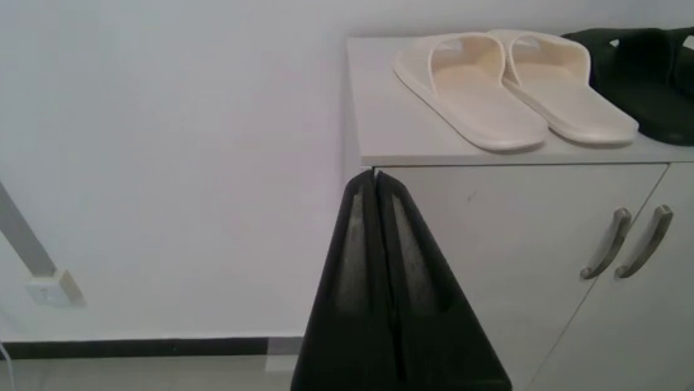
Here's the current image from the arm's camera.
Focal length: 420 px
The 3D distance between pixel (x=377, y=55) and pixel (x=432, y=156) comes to 238 mm.
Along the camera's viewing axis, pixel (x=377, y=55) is 538 mm out.
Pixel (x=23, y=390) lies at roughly 960 mm from the camera.
